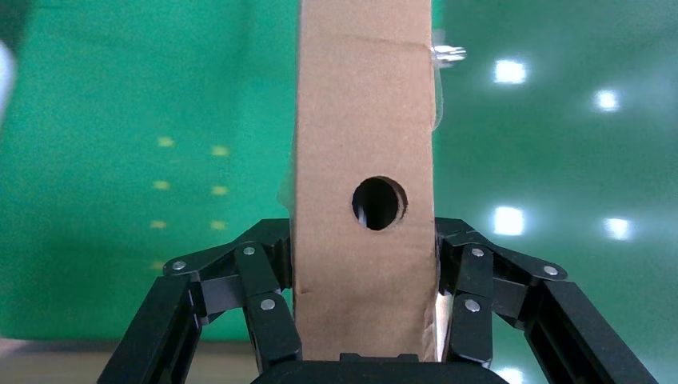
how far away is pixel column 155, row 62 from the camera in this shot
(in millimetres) It's 473 millimetres away.
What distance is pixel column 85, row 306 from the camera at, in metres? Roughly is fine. About 0.42 metres from the camera.
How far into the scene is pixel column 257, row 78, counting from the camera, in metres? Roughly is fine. Around 0.51 metres.
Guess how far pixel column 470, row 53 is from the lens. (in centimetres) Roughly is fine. Roughly 62 centimetres.
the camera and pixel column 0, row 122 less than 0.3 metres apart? No
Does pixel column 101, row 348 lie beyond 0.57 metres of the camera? No
